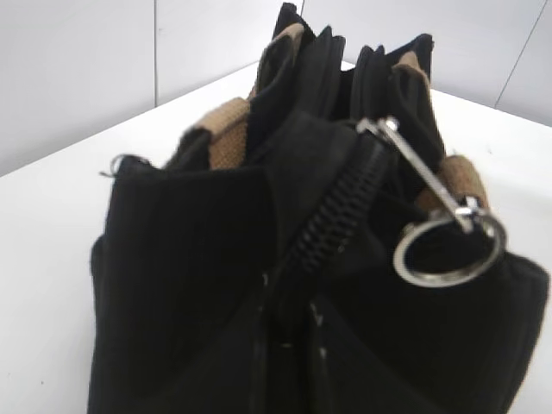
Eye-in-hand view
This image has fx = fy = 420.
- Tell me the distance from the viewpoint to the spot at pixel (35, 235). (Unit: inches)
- About 14.2 inches from the camera.
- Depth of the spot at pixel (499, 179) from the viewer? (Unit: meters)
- That's 0.590 meters.
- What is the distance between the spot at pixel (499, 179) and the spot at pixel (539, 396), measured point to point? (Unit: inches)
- I get 13.2 inches.
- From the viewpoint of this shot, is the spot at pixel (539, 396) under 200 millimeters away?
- No.
